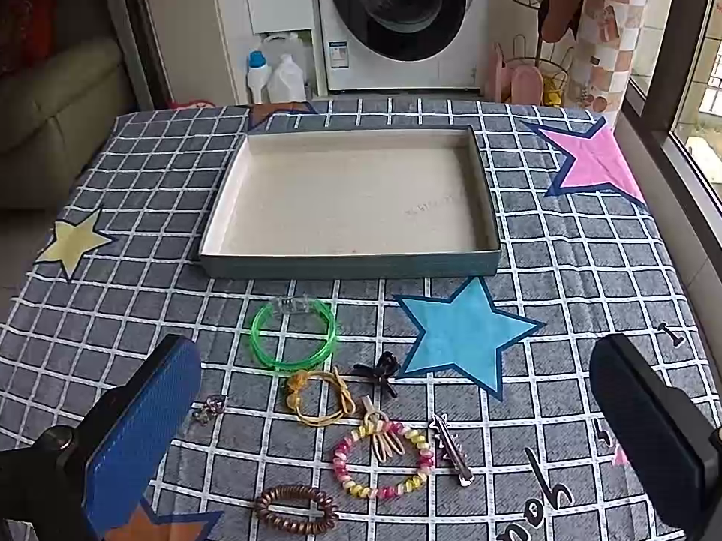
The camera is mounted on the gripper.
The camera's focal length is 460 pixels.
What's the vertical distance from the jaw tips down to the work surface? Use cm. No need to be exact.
The drop is 24 cm.
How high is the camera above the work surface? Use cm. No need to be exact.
It's 35 cm up.
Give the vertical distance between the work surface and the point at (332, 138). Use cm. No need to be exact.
It's 2 cm up.
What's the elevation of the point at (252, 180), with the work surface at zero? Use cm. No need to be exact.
Its height is 0 cm.
